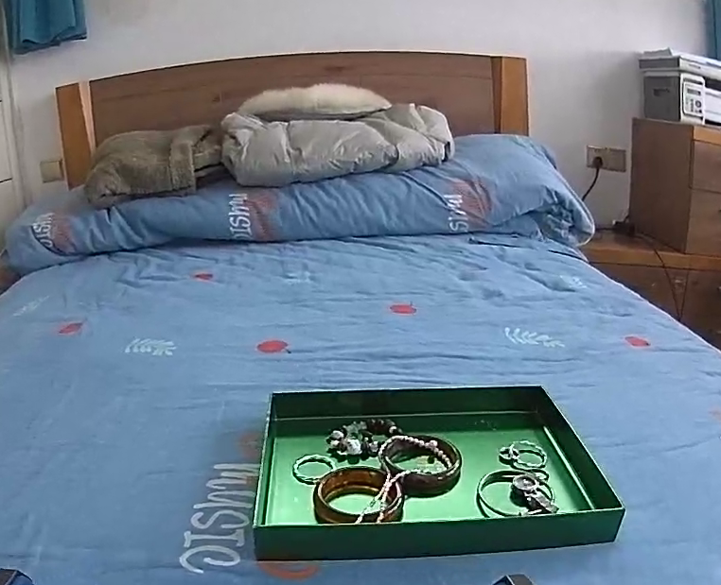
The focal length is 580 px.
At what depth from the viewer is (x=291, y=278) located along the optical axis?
113.6cm

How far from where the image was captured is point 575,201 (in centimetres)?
154.7

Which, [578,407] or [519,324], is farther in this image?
[519,324]

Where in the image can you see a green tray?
[438,541]

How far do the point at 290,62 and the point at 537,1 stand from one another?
2.977 ft

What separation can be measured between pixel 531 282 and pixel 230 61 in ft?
4.00

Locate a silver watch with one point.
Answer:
(520, 493)

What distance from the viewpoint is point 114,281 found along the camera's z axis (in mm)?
1177

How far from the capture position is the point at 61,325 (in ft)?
3.04

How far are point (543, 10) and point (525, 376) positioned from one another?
1654 mm

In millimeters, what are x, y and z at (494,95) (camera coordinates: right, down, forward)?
(463, -674, 1868)

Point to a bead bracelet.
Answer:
[358,435]

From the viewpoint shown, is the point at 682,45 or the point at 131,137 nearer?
the point at 131,137

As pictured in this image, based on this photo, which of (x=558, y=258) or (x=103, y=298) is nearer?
(x=103, y=298)

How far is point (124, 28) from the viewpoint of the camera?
1.74 meters

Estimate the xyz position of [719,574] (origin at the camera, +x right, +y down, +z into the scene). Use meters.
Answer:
(0.310, 0.206, 0.375)

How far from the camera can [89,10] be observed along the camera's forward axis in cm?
170.6

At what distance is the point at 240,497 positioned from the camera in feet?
1.56

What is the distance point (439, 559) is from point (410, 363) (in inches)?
14.42

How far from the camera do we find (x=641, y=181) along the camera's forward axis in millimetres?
1975
